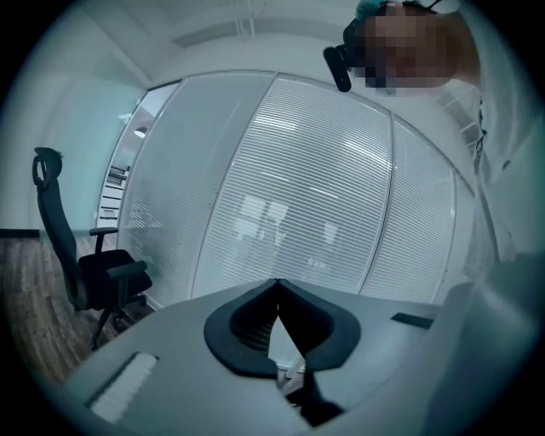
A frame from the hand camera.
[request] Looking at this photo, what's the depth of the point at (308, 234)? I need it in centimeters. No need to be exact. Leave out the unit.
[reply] 76
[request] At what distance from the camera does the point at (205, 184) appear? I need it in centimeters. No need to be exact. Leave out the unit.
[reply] 81
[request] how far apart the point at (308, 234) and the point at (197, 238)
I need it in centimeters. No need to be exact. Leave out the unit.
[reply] 74
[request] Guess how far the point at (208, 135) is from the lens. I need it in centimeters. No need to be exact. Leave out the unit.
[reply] 83
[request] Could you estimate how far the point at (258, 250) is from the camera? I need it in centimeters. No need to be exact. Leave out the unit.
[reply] 77
